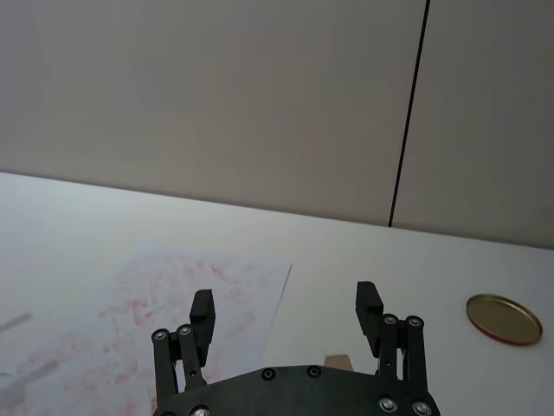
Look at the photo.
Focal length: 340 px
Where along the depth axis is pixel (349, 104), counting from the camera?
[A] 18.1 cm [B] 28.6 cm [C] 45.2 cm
[C] 45.2 cm
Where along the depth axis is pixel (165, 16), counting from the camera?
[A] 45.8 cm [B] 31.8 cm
[A] 45.8 cm
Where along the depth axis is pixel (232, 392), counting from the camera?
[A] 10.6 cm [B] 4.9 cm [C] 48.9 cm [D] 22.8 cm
[A] 10.6 cm
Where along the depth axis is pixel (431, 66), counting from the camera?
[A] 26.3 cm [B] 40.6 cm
[B] 40.6 cm
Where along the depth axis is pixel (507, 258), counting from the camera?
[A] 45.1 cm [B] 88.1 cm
[A] 45.1 cm
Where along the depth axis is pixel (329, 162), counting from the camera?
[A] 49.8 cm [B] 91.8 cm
[A] 49.8 cm
